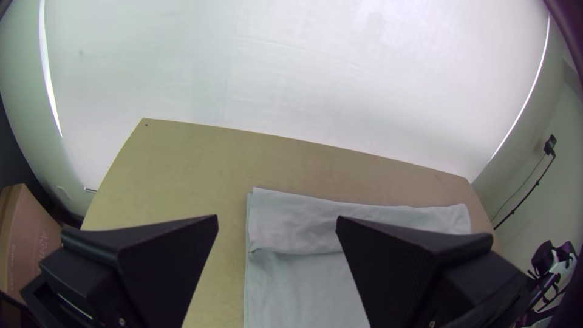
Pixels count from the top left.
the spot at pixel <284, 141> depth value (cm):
48.5
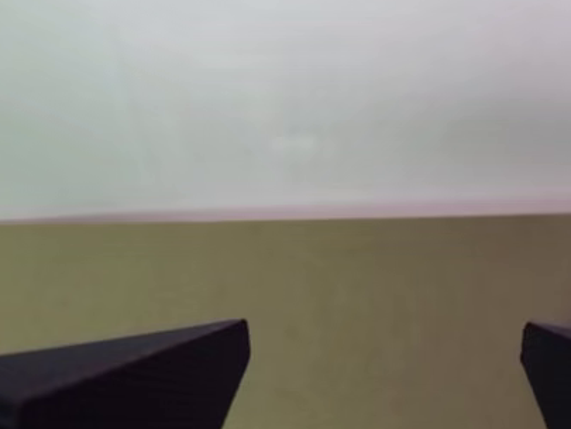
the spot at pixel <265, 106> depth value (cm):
35.0
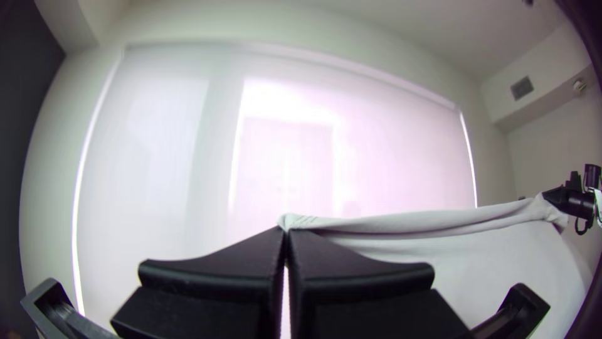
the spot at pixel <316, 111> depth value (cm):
72.2
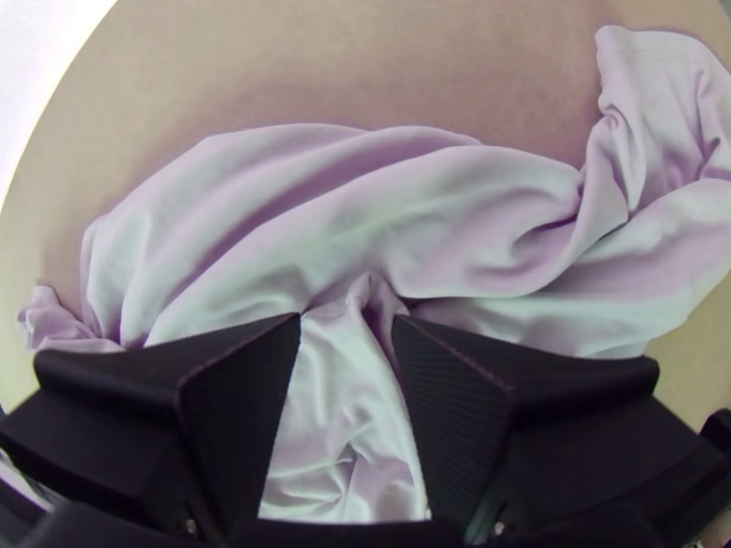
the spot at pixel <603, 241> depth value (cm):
13.0
